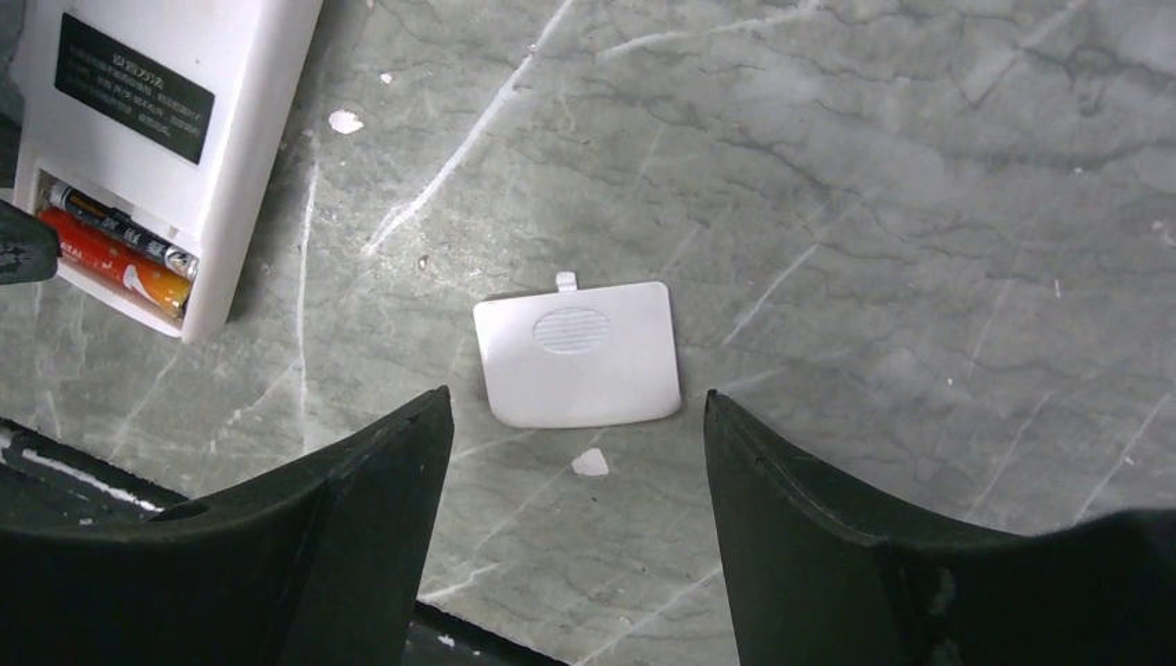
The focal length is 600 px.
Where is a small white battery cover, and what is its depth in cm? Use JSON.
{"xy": [577, 346], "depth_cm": 15.3}
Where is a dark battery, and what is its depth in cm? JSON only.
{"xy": [75, 201], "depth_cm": 14.9}
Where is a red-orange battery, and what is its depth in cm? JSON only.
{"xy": [92, 250], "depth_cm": 15.4}
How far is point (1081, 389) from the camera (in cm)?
13.7
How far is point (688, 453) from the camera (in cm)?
15.8
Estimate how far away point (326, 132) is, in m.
0.146
